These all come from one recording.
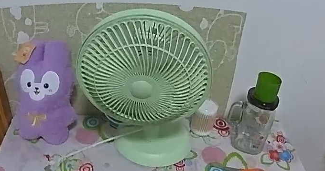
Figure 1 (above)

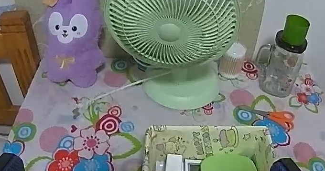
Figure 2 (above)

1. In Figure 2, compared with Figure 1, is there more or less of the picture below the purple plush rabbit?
More.
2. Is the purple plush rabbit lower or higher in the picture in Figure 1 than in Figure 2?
Lower.
